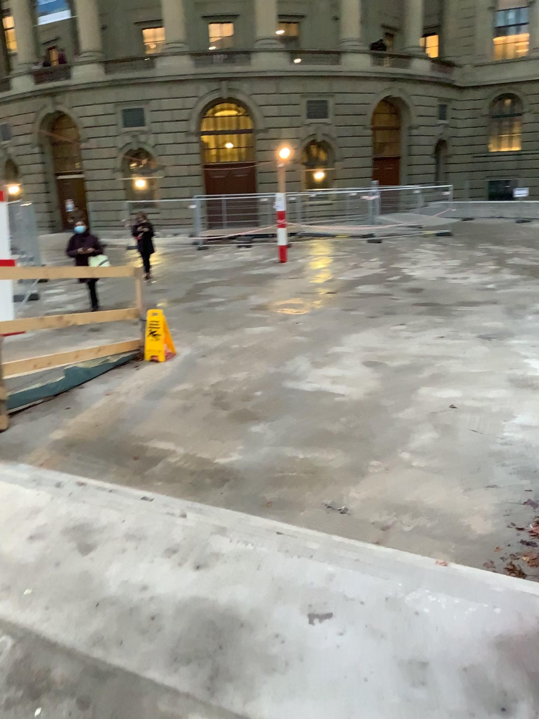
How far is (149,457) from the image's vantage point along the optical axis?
4.87 m

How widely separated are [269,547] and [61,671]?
0.86 meters

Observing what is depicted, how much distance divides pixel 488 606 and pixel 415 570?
15.2 inches

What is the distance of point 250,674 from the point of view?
167 centimetres

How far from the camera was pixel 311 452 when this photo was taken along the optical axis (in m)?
4.85

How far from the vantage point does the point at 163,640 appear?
1.81m

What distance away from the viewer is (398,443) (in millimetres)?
4914

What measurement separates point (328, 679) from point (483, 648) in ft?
1.52

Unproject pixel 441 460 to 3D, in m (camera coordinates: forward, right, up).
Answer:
(4.59, 1.33, -0.84)

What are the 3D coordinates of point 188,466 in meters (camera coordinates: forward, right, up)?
(4.72, -0.64, -0.91)

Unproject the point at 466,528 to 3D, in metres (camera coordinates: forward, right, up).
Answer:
(3.73, 1.24, -1.10)

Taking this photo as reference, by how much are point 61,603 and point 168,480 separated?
2504 mm

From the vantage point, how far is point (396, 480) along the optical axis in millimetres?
4348

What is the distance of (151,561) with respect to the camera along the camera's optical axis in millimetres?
2217

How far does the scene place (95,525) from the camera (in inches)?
97.2

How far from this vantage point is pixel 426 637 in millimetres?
1771

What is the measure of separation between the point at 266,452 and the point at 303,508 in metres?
0.90
